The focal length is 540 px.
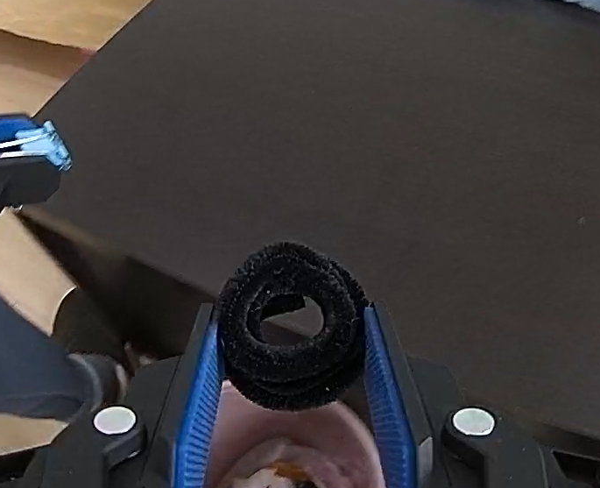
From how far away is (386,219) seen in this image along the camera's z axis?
33.0 centimetres

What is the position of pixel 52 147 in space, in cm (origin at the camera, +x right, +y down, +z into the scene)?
(-8.8, -3.3, 17.5)

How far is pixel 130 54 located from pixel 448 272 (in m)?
0.339

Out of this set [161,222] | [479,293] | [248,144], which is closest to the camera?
[479,293]

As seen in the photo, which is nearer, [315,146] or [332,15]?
[315,146]

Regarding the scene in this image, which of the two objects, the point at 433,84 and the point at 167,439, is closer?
the point at 167,439

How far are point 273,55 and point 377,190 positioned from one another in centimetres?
16.5

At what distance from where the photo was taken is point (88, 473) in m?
0.068

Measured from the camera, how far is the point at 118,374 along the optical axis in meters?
0.616

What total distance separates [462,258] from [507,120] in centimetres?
12.4

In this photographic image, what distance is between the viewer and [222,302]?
12.5 cm

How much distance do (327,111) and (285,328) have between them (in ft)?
0.560

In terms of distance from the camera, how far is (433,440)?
0.081 m

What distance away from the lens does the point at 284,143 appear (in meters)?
0.373

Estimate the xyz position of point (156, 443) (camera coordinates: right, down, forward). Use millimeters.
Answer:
(-22, 32, 79)

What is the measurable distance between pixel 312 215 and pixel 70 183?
0.184 m

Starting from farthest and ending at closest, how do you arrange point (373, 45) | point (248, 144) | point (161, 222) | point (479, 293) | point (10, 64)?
1. point (10, 64)
2. point (373, 45)
3. point (248, 144)
4. point (161, 222)
5. point (479, 293)

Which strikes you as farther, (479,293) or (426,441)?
(479,293)

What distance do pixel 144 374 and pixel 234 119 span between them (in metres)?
0.316

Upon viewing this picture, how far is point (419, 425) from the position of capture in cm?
8.2

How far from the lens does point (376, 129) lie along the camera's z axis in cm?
37.1

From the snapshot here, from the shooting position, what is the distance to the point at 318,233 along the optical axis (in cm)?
33.0

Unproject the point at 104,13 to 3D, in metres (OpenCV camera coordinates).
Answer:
(-0.317, -0.367, 0.773)
